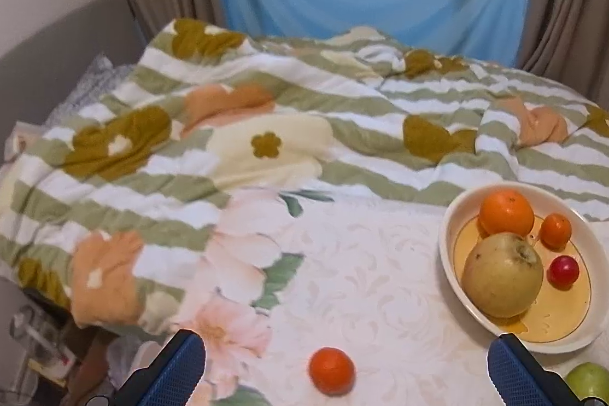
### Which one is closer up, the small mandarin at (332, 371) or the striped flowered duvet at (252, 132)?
the small mandarin

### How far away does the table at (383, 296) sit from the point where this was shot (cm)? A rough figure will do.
about 30 centimeters

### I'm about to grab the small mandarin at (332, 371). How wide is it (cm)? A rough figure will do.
about 4 centimeters

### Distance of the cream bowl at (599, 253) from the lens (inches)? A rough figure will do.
about 12 inches

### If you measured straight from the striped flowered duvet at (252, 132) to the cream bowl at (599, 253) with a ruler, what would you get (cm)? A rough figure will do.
about 68 centimeters

